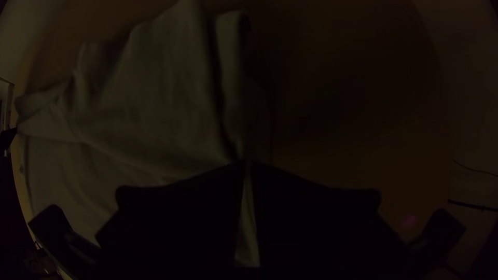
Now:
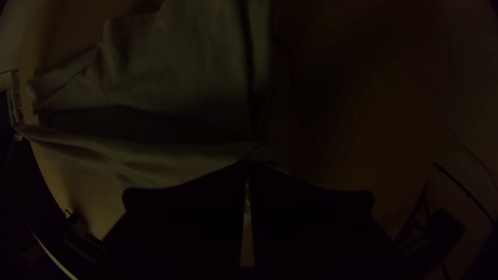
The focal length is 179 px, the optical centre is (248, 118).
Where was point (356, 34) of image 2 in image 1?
[345, 64]
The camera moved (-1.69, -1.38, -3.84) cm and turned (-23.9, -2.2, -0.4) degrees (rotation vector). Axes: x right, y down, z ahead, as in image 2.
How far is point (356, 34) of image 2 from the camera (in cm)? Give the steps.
Match in image 1: (345, 64)
Lens distortion: too large to triangulate
Depth: about 14.1 cm
